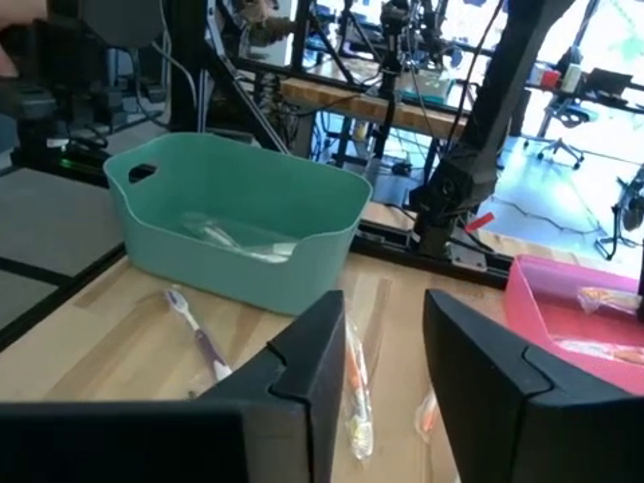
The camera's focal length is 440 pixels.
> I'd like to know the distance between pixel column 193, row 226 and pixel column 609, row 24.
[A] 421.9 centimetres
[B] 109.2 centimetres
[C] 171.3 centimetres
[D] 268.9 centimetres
[A] 421.9 centimetres
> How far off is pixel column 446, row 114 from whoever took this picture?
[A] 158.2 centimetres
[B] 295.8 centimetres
[A] 158.2 centimetres
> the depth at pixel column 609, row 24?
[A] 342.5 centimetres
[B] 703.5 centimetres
[A] 342.5 centimetres
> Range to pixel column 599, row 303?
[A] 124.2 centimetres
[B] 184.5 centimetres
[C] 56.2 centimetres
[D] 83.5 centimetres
[C] 56.2 centimetres
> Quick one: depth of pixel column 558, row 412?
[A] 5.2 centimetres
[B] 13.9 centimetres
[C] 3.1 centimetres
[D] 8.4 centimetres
[A] 5.2 centimetres
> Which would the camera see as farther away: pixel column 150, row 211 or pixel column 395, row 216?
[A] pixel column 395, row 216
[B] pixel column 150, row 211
[A] pixel column 395, row 216
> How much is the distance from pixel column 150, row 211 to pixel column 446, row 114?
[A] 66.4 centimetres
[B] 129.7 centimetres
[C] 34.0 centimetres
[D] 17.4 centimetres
[B] 129.7 centimetres
